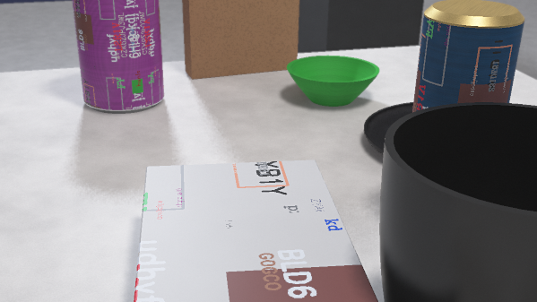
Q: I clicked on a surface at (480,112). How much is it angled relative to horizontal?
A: 90°
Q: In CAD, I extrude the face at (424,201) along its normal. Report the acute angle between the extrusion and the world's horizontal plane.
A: 0°
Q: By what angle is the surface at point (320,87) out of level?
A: 56°
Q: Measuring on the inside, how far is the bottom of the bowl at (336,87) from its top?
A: 2.5 centimeters
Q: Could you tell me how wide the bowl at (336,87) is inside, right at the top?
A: 7.8 centimeters
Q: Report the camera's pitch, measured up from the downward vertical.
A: 66°
